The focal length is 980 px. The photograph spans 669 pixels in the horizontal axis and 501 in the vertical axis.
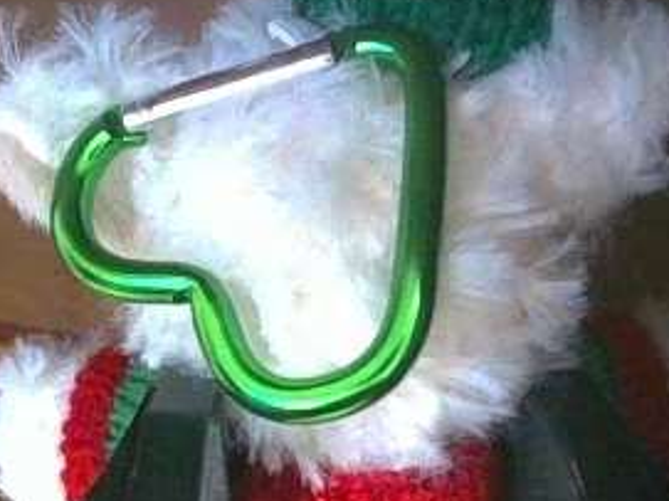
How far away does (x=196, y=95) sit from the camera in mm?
92

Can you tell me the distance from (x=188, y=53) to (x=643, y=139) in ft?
0.14

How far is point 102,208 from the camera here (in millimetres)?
97

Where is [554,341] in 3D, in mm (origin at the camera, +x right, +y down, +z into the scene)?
(21, 9, 94)

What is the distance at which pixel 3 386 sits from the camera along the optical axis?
0.11m

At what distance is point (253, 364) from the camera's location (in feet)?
0.29

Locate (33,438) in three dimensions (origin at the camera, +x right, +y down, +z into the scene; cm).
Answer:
(-3.3, 2.1, 10.4)

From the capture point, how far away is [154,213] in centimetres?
9.4

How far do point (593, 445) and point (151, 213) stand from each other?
0.151ft

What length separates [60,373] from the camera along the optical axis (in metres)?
0.10

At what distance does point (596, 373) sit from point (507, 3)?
0.120ft

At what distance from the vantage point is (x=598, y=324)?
0.10 metres

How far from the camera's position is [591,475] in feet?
0.27

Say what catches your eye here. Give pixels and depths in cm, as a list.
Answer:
- green heart-shaped carabiner [257, 230]: 9.1 cm

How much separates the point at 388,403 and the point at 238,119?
0.098ft
